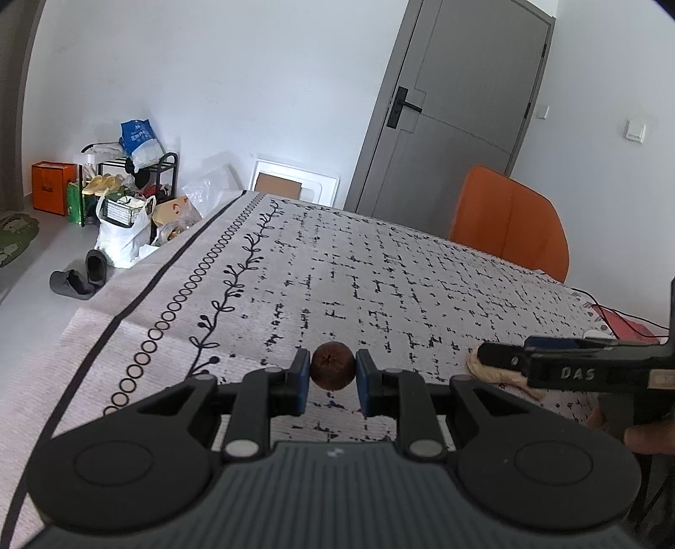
point (573, 258) depth beyond the orange chair at (510, 219) (mm) = 240
small round brown fruit (x, y) = (331, 371)
patterned tablecloth (x, y) = (380, 278)
point (277, 434)/point (257, 258) closer to camera = point (277, 434)
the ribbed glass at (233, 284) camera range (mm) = Ribbed glass not visible
point (171, 332) depth (from camera) (mm) = 187
